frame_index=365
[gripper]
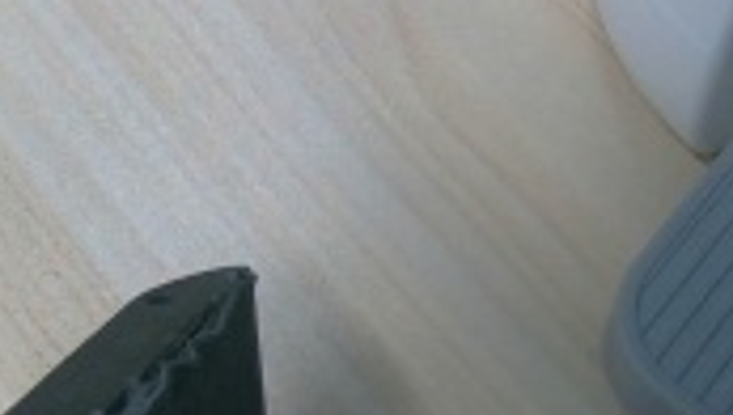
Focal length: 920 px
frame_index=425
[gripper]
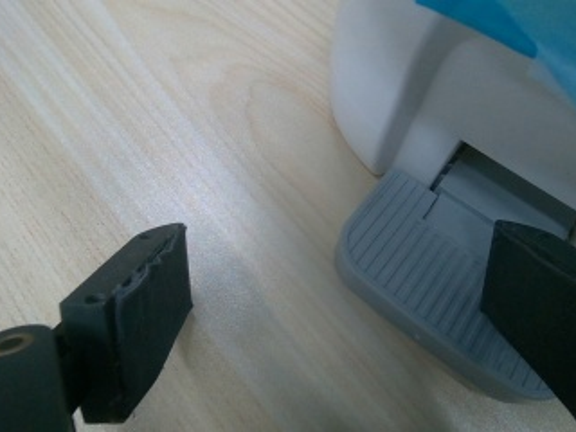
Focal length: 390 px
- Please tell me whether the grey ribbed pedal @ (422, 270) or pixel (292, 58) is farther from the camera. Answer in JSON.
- {"estimate": "pixel (292, 58)"}
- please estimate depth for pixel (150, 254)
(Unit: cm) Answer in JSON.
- {"estimate_cm": 7.2}
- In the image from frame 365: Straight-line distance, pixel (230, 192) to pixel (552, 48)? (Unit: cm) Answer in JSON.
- {"estimate_cm": 5.3}
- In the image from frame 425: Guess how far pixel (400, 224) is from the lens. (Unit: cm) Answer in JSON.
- {"estimate_cm": 11.4}
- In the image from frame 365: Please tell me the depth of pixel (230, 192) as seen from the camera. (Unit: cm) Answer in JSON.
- {"estimate_cm": 12.8}
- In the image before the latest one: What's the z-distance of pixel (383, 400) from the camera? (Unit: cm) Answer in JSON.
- {"estimate_cm": 11.2}
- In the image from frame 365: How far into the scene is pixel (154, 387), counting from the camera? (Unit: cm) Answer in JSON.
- {"estimate_cm": 7.0}
